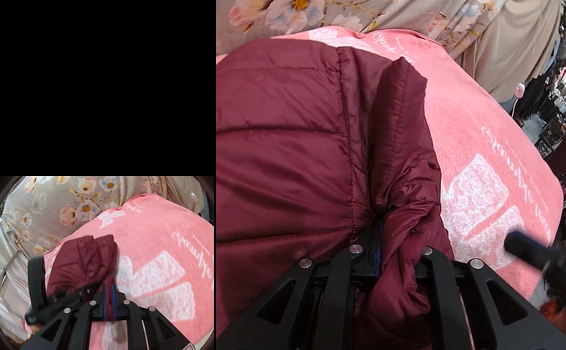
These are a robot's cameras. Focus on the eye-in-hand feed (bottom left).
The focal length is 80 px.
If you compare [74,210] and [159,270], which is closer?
[159,270]

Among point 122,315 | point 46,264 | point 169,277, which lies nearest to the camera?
point 122,315

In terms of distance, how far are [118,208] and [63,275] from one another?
0.70 meters

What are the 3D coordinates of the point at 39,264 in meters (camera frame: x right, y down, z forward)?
(-0.112, -0.003, 0.101)

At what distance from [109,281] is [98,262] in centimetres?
5.6

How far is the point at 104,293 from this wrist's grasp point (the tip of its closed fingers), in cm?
3.4

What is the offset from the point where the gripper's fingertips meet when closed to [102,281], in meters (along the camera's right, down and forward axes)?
(-0.015, 0.003, 0.073)

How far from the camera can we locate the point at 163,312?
0.380 feet

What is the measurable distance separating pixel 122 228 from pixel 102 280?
0.30 m

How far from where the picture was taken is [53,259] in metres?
0.70

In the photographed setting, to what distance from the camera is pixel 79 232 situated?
676mm

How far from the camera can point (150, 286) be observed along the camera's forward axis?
0.546 ft

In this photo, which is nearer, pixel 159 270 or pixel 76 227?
pixel 159 270

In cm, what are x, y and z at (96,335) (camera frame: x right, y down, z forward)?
(-2.8, 17.4, 15.2)

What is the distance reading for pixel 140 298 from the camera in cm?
16.3

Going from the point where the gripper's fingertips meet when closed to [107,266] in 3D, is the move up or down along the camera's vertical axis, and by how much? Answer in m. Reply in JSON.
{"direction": "up", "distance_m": 0.035}

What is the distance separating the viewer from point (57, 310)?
0.300ft

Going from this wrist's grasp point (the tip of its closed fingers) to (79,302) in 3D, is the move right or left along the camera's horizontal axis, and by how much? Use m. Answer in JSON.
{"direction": "left", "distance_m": 0.046}

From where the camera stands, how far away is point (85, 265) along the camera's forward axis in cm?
20.8

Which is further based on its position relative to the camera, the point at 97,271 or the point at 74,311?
the point at 97,271

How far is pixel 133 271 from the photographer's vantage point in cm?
21.1

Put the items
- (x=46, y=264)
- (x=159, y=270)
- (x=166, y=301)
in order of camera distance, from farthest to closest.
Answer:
(x=46, y=264) > (x=159, y=270) > (x=166, y=301)

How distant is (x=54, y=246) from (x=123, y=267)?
900mm

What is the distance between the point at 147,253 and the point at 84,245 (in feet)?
0.61

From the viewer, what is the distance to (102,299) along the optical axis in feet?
0.28

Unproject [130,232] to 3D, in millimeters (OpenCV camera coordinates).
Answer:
(97, -138, 319)

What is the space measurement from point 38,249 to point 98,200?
0.88m
